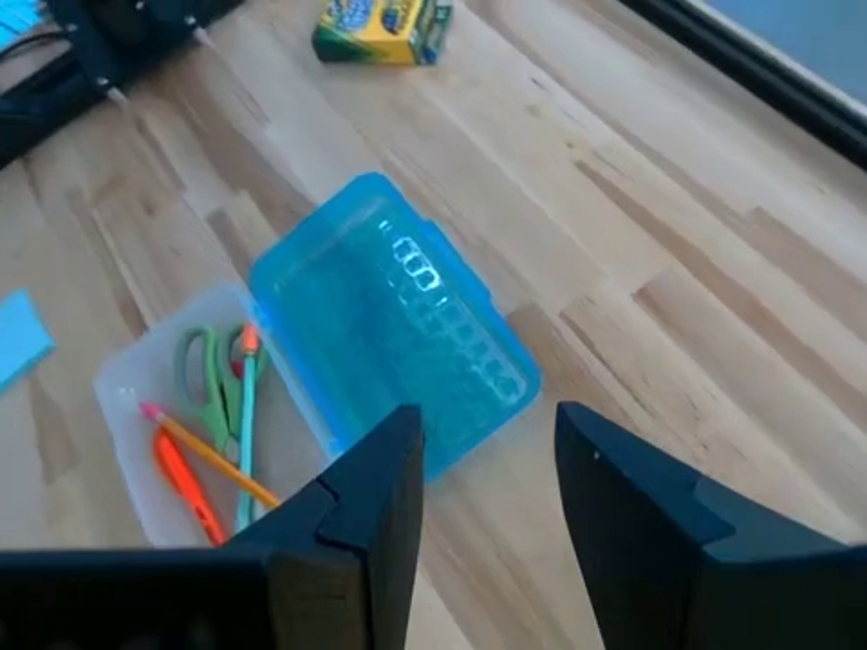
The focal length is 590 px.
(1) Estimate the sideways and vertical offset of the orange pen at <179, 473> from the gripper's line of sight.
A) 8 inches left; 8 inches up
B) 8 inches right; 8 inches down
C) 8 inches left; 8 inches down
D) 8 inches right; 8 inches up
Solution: C) 8 inches left; 8 inches down
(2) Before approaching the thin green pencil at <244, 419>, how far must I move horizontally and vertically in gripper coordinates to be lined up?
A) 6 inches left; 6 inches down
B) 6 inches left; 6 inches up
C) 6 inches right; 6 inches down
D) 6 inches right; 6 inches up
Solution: A) 6 inches left; 6 inches down
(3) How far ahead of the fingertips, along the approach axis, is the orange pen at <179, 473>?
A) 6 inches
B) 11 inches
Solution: B) 11 inches
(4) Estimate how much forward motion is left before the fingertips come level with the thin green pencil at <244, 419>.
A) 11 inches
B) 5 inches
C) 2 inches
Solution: A) 11 inches
